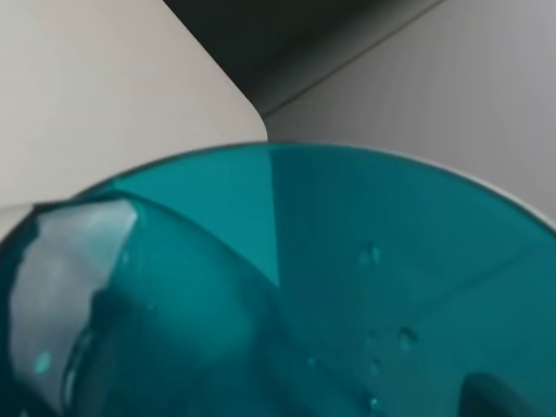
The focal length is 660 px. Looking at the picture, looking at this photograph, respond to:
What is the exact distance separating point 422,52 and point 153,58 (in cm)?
29.3

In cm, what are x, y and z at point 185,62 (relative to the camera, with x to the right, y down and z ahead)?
(-8.2, -12.9, 58.5)

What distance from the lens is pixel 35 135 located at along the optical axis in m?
0.373

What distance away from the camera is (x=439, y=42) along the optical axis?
68.1 centimetres

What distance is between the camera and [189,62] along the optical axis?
1.941 ft

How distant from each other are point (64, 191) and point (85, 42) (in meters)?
0.142

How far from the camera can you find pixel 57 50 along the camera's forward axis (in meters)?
0.430

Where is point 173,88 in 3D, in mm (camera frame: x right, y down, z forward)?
(-86, -98, 542)

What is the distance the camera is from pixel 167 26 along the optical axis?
1.936 feet

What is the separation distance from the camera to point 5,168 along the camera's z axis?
1.122 ft

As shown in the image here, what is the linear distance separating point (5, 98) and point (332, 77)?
0.438 m

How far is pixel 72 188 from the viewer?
37.8 cm

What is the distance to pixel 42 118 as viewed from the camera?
15.18 inches

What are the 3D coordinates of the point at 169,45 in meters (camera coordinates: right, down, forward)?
(-0.093, -0.141, 0.575)

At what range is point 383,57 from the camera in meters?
0.713

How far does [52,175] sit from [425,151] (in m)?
0.390
